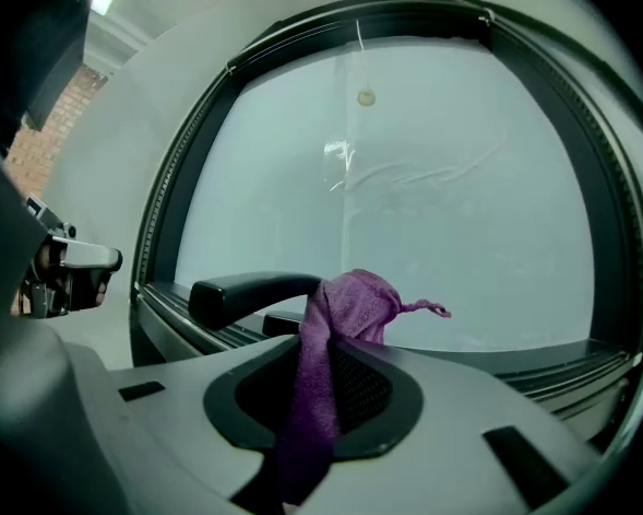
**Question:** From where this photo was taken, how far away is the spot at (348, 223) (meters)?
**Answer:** 0.200 meters

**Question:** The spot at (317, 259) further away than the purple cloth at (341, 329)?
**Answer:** Yes

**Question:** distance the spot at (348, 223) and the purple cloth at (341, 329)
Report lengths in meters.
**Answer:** 0.134 meters

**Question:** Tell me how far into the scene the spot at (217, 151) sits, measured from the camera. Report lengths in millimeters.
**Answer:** 353 millimeters

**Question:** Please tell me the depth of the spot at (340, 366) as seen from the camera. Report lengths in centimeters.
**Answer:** 8.9 centimeters

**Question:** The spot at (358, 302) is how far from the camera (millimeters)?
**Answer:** 102 millimeters

